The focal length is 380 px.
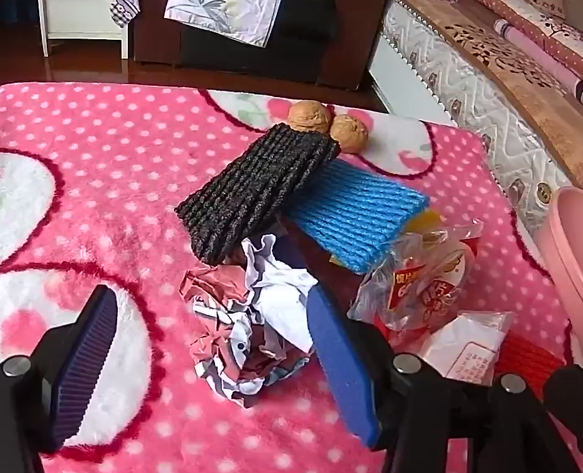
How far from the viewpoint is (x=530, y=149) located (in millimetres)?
657

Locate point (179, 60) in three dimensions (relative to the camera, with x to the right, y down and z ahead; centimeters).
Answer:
(-40.4, -65.8, 128.3)

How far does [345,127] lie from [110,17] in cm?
129.8

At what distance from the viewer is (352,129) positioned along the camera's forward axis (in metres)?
0.322

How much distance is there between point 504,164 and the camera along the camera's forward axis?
734mm

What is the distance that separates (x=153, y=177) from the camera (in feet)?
0.862

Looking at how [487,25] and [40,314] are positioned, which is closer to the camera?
[40,314]

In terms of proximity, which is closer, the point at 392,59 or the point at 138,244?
the point at 138,244

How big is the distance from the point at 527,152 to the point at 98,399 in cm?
80.8

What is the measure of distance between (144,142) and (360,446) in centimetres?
26.4

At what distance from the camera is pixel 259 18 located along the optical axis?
114.3 cm

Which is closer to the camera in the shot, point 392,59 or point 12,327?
point 12,327

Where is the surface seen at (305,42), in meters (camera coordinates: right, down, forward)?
(0.073, -0.695, 1.269)

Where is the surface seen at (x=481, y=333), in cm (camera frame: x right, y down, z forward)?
(9.7, 5.0, 17.3)

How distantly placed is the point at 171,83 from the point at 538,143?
1.172m

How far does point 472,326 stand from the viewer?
178 mm

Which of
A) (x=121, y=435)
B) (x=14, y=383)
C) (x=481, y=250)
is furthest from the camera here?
(x=481, y=250)

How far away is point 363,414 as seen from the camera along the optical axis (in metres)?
0.075

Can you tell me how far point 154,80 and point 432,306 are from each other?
1.327 meters

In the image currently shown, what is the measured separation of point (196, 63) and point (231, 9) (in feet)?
0.870

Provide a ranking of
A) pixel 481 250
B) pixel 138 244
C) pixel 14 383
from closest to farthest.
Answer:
pixel 14 383, pixel 138 244, pixel 481 250

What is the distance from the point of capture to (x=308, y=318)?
124 mm

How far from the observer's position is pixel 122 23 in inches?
44.23
